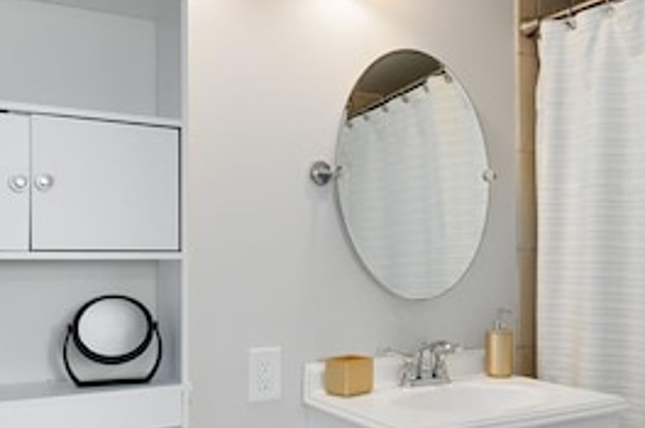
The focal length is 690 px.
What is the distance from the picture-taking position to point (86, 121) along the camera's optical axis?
4.63 feet

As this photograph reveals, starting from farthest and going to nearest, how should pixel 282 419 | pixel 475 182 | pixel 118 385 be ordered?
pixel 475 182 → pixel 282 419 → pixel 118 385

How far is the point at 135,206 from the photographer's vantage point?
1.44 metres

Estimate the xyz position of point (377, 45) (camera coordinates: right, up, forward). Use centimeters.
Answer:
(16, 47, 196)

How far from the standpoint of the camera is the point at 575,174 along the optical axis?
203 centimetres

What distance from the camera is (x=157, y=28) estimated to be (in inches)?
66.6

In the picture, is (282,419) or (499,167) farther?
(499,167)

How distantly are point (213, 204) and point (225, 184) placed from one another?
6 cm

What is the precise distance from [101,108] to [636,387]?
5.05ft

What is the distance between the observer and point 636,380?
1.80 meters

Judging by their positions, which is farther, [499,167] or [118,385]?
[499,167]

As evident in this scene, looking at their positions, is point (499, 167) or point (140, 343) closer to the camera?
point (140, 343)

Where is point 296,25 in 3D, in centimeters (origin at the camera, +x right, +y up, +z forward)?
(-6, 49, 185)

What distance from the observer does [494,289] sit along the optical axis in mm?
2126

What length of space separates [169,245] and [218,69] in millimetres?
512

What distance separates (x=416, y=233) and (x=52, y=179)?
1.00 m

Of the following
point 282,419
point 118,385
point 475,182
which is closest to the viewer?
point 118,385

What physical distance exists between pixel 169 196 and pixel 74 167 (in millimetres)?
190

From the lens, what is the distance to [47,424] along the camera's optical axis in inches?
52.2

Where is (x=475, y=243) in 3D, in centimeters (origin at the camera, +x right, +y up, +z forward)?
(47, -9, 208)

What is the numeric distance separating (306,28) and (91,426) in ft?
3.64

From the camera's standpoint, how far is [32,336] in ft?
5.02

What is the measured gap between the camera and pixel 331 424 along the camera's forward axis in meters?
1.67
